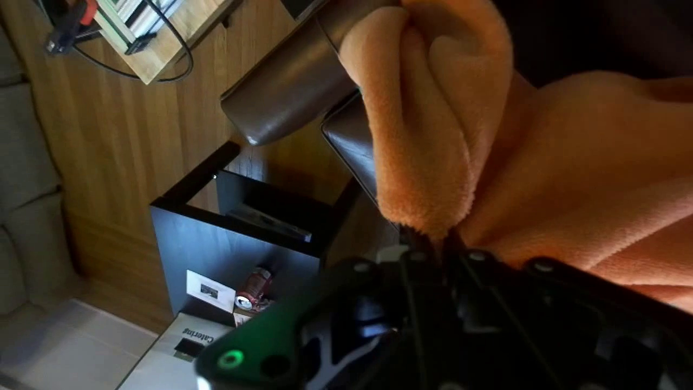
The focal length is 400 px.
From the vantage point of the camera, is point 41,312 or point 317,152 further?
point 41,312

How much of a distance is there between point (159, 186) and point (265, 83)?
122.3 centimetres

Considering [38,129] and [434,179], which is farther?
[38,129]

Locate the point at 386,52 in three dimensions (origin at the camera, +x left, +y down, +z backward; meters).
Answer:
(-0.015, -0.058, -0.158)

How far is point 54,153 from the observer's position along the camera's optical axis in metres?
1.730

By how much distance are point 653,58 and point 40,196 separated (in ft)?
7.298

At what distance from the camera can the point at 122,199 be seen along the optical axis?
176.6 centimetres

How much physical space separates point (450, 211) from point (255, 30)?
47.06 inches

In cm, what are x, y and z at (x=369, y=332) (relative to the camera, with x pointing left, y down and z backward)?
(-0.6, 4.2, -12.2)

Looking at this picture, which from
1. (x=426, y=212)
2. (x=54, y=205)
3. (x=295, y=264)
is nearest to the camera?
(x=426, y=212)

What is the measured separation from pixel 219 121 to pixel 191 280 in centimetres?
54.8

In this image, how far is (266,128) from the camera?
0.680 m

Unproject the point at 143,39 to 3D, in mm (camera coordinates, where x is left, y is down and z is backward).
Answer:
(272, -208, -525)

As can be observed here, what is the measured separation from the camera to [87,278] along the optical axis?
222.6 centimetres

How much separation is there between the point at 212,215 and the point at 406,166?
1079mm

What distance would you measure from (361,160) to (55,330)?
7.216ft

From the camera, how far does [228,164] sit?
4.886ft

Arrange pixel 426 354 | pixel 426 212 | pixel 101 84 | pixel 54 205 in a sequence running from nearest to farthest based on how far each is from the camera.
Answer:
pixel 426 354, pixel 426 212, pixel 101 84, pixel 54 205

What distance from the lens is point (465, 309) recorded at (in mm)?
119

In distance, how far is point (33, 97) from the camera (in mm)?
1581

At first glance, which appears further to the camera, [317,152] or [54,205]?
[54,205]

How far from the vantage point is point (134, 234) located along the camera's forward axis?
189.1 centimetres

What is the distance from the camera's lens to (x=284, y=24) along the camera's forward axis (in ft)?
3.794
